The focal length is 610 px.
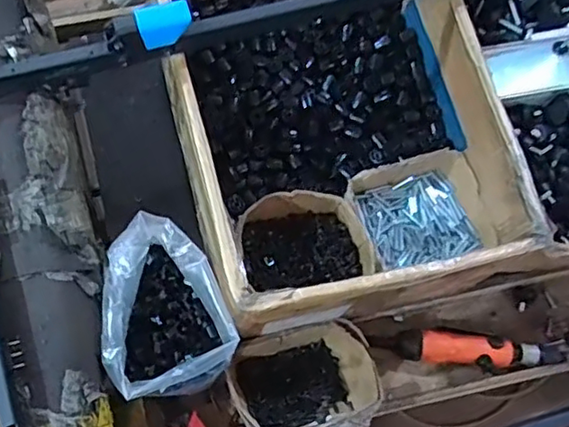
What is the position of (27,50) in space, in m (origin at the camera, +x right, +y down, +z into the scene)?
(-0.280, -0.174, 0.655)

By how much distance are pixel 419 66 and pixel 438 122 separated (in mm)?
89

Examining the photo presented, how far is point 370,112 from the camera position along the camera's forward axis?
85.5 centimetres

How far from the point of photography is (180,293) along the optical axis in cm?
66.9

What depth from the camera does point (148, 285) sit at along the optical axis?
0.67 metres

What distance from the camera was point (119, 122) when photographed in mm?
865

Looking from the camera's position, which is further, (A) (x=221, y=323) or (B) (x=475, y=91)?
(B) (x=475, y=91)

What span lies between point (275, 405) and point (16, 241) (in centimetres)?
37.6

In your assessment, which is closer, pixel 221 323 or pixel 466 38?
pixel 221 323

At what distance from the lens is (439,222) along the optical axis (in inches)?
32.60

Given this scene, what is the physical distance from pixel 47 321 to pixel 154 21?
1.031 feet

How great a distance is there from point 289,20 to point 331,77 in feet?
0.36

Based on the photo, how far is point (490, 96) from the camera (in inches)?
29.20

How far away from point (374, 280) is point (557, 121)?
0.43 meters

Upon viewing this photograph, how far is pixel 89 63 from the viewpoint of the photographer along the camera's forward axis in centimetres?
62.8

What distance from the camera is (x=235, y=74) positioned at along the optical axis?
2.871 ft

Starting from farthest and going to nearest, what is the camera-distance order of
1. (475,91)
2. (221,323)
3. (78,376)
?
(475,91) → (221,323) → (78,376)

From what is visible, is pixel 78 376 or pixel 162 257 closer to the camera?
pixel 78 376

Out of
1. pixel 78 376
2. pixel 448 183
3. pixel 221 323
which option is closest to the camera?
pixel 78 376

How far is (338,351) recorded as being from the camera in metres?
0.78

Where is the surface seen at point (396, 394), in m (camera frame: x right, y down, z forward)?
(0.147, 0.244, 0.817)

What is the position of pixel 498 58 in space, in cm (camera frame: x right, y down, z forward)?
(28.3, -20.4, 90.0)

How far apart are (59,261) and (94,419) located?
0.527 feet
